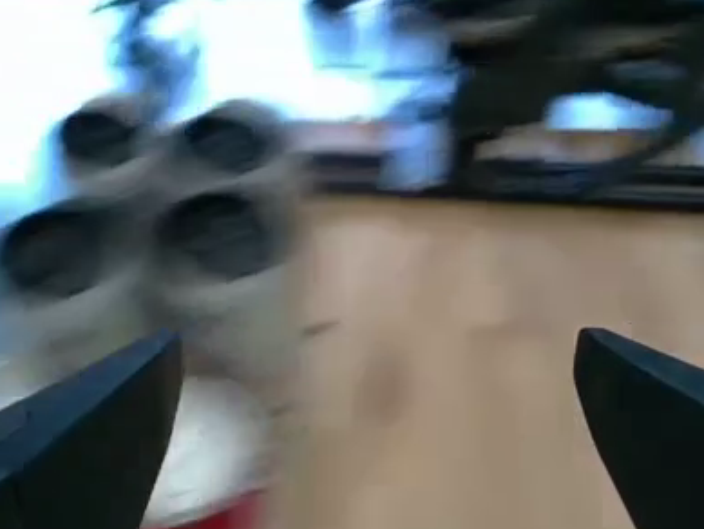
**Question:** Check whether the distance from the camera to pixel (250, 274) is below 50 cm.
[a] Yes [b] No
**Answer:** [a]

**Question:** Pixel (292, 252) closer than pixel (484, 455)?
[a] Yes [b] No
**Answer:** [a]

**Question:** Pixel (473, 214) to pixel (484, 455), how far?
[a] 31 cm [b] 17 cm
**Answer:** [a]

**Question:** What depth would a depth sensor at the camera report for pixel (683, 4)?
[a] 26 cm [b] 15 cm
**Answer:** [a]

**Question:** Would you say pixel (473, 214) lies more than 53 cm from where the camera is?
[a] Yes [b] No
**Answer:** [a]

**Question:** Which one is more in the foreground, pixel (64, 261) or pixel (549, 252)?
[a] pixel (549, 252) [b] pixel (64, 261)
**Answer:** [b]

